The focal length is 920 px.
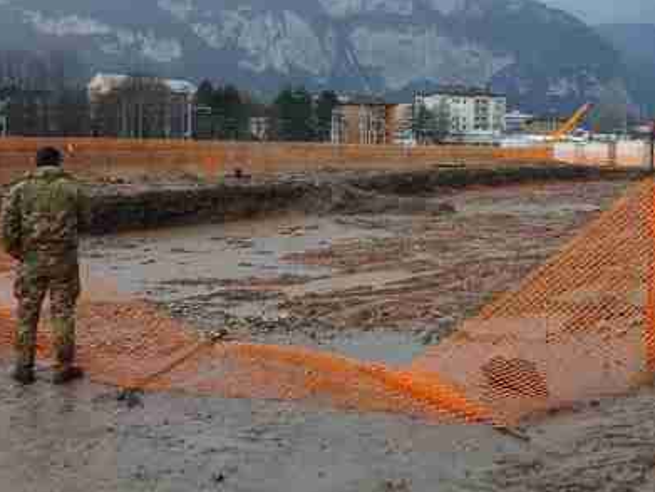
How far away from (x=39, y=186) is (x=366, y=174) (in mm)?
32178

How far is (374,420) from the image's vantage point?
6.44 metres

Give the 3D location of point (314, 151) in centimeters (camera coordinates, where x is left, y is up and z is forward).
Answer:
(70, 502, 4861)

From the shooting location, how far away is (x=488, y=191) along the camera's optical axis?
42492mm

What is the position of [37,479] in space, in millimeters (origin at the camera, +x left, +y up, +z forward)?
(1663, -1341, 5496)

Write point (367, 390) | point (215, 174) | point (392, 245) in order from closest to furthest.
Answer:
1. point (367, 390)
2. point (392, 245)
3. point (215, 174)

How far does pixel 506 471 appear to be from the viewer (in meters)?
5.47

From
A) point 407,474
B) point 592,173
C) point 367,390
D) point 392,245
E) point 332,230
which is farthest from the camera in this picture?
point 592,173

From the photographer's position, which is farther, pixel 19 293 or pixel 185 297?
pixel 185 297

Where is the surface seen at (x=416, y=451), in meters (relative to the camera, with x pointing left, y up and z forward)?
(-0.56, -1.29, 5.84)

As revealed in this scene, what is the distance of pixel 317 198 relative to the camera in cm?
2847

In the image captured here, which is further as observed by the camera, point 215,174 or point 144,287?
point 215,174

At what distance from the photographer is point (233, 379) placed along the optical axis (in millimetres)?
7587

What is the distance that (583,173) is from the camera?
54643 millimetres

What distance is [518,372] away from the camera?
7.22 meters

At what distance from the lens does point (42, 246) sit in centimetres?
731

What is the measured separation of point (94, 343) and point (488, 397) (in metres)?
3.83

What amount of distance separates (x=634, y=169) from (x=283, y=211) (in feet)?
125

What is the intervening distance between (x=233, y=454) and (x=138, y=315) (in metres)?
4.71

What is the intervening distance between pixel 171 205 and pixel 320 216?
4.82 m

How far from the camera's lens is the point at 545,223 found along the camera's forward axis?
24.5 meters

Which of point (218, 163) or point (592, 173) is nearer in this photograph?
point (218, 163)

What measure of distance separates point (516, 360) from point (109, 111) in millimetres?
73473
